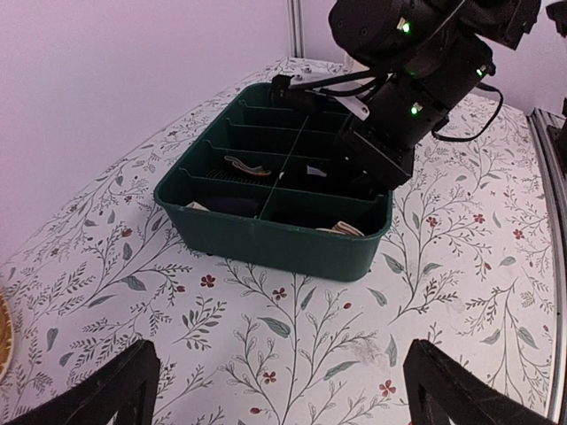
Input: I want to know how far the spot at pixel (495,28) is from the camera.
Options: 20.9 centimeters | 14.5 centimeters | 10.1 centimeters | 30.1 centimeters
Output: 14.5 centimeters
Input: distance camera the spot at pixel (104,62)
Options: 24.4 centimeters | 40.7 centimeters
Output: 40.7 centimeters
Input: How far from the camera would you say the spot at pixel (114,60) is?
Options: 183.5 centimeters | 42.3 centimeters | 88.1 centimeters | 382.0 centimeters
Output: 42.3 centimeters
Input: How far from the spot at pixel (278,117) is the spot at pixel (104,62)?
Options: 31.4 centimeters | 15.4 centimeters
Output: 31.4 centimeters
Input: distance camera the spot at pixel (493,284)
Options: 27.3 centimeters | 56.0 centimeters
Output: 27.3 centimeters
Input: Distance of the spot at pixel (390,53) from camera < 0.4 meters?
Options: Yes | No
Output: Yes
